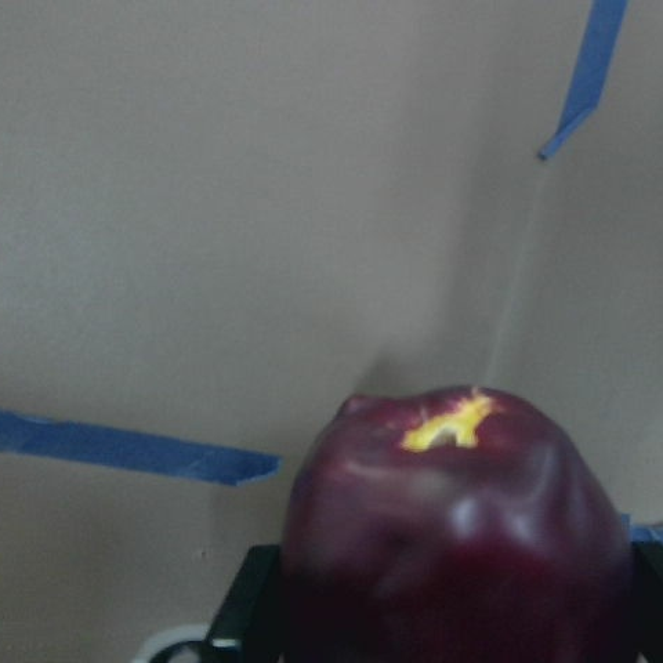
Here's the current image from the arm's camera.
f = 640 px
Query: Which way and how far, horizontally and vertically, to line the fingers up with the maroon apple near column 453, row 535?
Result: Left: 0.1 centimeters and up: 1.5 centimeters
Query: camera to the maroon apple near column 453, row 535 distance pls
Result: 14.3 centimeters
